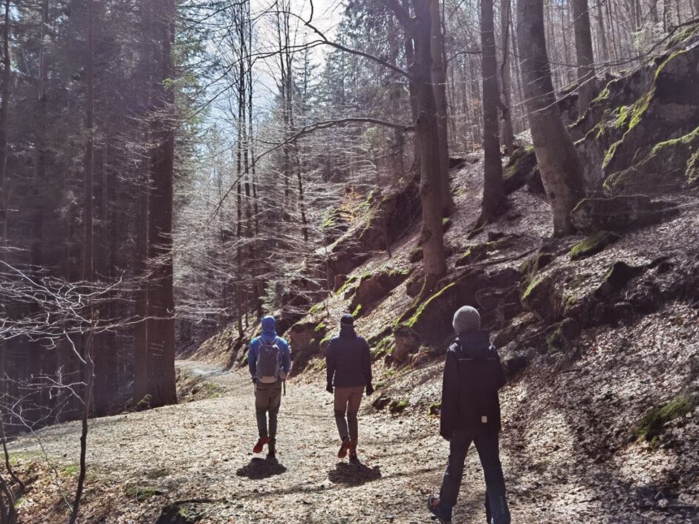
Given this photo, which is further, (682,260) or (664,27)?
(664,27)

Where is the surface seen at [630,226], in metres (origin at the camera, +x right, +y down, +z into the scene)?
(4.76, -0.60, 8.96)

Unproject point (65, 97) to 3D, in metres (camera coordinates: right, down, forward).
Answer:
(-10.41, -6.04, 19.15)

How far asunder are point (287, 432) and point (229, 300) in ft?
95.1

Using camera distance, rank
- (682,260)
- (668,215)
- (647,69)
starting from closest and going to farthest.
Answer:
(682,260) → (668,215) → (647,69)

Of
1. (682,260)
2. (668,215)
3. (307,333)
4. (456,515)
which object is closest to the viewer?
(456,515)

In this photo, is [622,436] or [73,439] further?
[73,439]

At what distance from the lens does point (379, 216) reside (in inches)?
907

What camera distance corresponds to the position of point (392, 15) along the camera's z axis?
1455 centimetres

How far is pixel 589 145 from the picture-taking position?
1422 centimetres

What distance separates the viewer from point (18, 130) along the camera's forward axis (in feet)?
59.3

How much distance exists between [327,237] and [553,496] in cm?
2210

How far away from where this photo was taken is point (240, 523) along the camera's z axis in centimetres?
506

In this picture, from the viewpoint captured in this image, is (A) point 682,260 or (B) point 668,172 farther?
(B) point 668,172

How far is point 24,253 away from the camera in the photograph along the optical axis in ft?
68.6

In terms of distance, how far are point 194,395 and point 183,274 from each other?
20.2ft

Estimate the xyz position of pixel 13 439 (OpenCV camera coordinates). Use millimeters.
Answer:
(-7925, 4197, 12312)

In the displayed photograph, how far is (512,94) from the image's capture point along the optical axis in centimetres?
4187

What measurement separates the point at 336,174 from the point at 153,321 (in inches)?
783

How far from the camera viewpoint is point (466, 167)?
24679 millimetres

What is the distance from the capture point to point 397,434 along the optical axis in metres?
8.04

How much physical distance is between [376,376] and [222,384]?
954cm

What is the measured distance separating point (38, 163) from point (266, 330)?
17.9 metres
